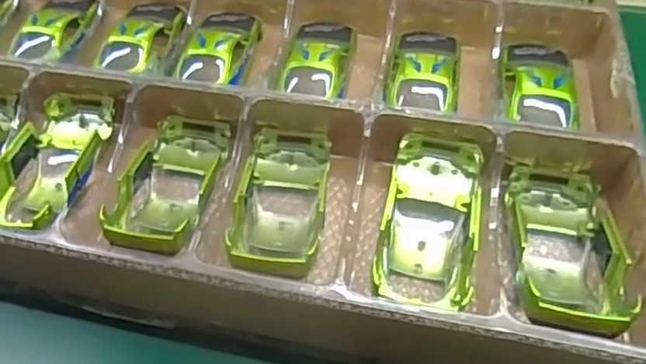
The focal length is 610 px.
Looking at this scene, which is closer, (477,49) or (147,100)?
(147,100)

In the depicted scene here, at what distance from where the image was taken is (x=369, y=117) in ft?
1.333

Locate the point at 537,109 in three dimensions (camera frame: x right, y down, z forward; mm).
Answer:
(146, -50, 456)

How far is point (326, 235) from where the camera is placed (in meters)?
0.398

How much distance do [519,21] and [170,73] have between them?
285 mm

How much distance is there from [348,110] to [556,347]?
0.190 meters

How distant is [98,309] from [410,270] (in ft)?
0.615

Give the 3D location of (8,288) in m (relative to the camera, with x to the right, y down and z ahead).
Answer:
(-0.192, 0.065, 0.351)

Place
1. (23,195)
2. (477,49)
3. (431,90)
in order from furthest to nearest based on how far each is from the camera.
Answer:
(477,49) > (431,90) > (23,195)

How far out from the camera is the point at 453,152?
41.7 centimetres

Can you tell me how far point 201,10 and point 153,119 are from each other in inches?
5.28

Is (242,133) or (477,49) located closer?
(242,133)

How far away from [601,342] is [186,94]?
292 millimetres

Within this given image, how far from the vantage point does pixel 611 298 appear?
0.346m

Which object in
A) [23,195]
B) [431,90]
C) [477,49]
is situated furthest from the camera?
[477,49]

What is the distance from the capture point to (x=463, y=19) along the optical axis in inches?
20.14

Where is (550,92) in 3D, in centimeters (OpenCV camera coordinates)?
(15.2, -6.0, 44.8)

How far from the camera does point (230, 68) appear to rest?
0.466 meters

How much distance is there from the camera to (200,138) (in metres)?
0.445

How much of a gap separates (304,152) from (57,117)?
0.185 m

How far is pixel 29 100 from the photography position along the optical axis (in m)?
0.421

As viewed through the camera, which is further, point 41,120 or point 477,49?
point 477,49

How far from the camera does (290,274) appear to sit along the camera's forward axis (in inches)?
13.06
